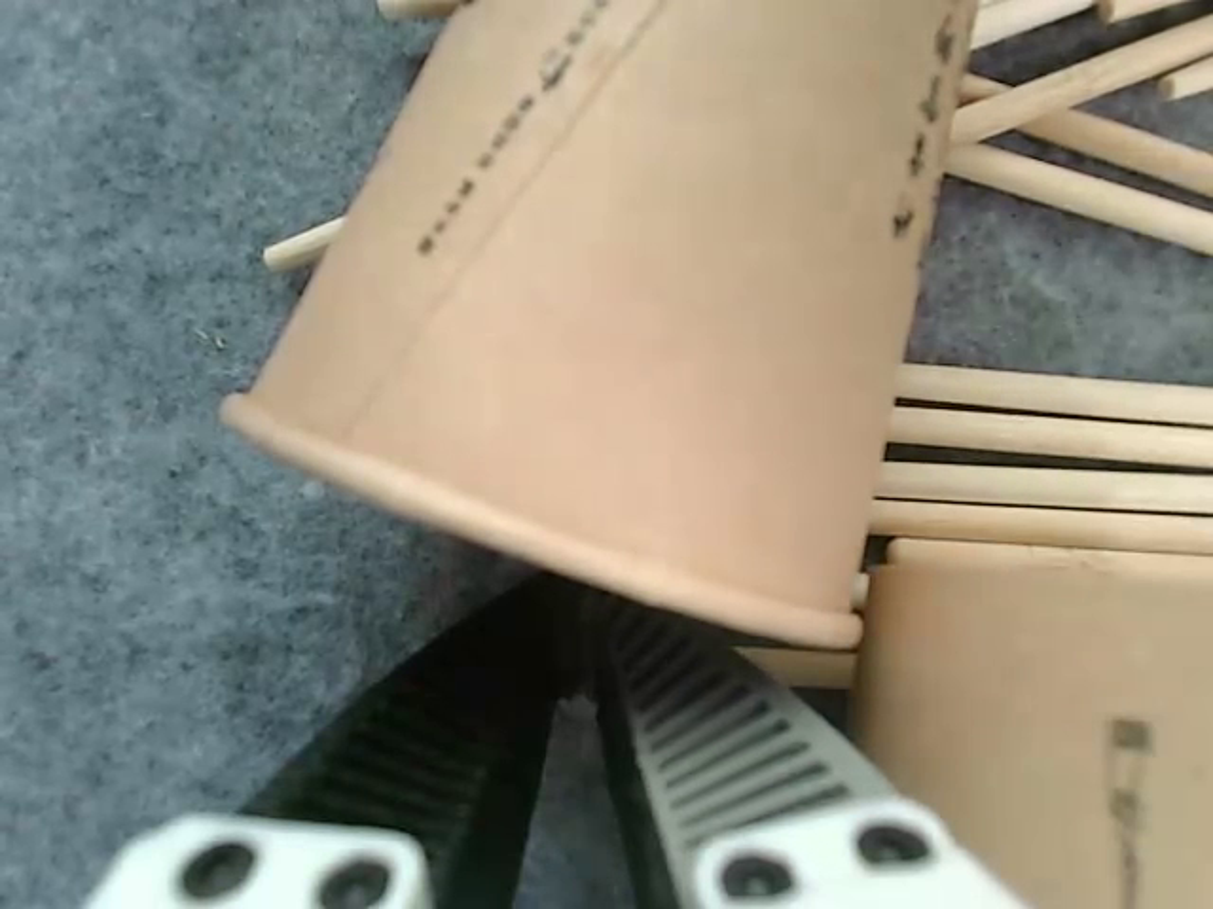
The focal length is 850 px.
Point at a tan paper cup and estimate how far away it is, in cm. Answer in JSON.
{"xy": [596, 336], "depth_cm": 7.4}
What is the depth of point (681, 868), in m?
0.072
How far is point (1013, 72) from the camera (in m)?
0.139
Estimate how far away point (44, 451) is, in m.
0.150
